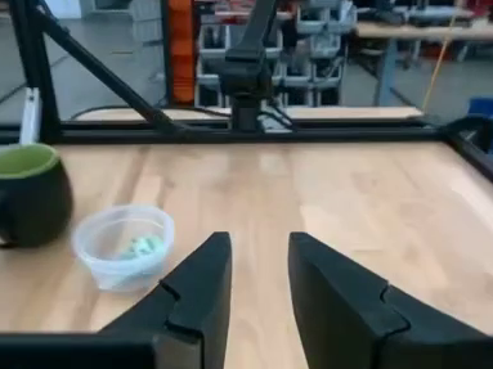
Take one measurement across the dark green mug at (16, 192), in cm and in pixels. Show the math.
Actual size: about 11.7 cm
Opposite edges: (14, 146), (19, 246)
Size in the image = sqrt((19 - 14)^2 + (246 - 146)^2) = 100 px
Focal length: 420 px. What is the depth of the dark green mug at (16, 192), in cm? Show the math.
Distance = focal length * actual size / size in the image = 420 * 11.7 / 100 = 49.1 cm
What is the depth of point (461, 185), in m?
0.618
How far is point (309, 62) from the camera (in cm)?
231.5
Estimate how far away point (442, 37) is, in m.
2.136
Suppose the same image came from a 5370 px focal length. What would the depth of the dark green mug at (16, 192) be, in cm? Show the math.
Distance = focal length * actual size / size in the image = 5370 * 11.7 / 100 = 628.3 cm
